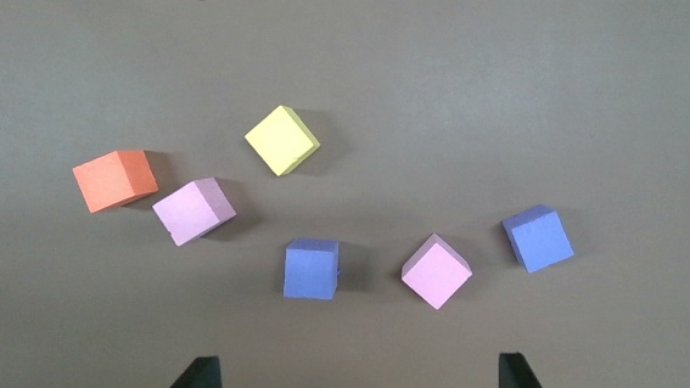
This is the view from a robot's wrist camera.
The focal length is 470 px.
(1) Find the true width of the yellow foam cube at (282, 139). [centimetres] No need to be exact. Leave out the unit.
Solution: 6
(2) How broad is the pink block at (436, 271)? [centimetres] No need to be exact. Leave out the unit.
Solution: 7
(3) How wide does the pink foam cube at (192, 211) measure? [centimetres] No need to be exact. Leave out the unit.
Solution: 8
(4) Report the depth value at the orange cube at (115, 180). [centimetres] No need to be exact. Leave out the unit.
Solution: 58
